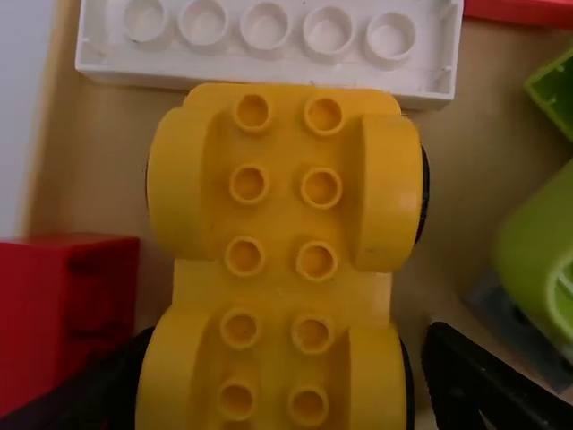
- Please say whether the red block at <68, 286> appears left or right of the green block at <550, 87> in the photo. Answer in JSON.
- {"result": "left"}
- which vertical way in the frame should the gripper move to stay clear of the red block at <68, 286>? Answer in JSON.
- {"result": "down"}
- As seen in the frame, should the red block at <68, 286> be carried up or down to reach the green block at <550, 87>? Answer in JSON.
- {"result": "up"}
